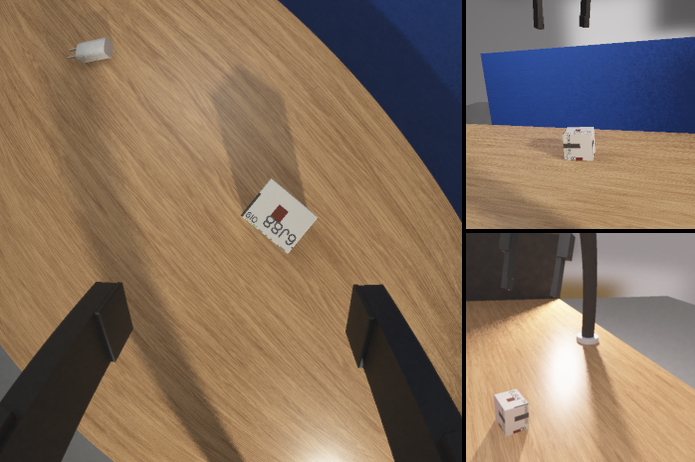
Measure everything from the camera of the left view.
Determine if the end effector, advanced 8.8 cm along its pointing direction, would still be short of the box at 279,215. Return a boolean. True
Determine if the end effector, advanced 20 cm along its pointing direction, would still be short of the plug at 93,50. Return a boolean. True
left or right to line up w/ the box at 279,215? Right.
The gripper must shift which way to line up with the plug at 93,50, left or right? Left.
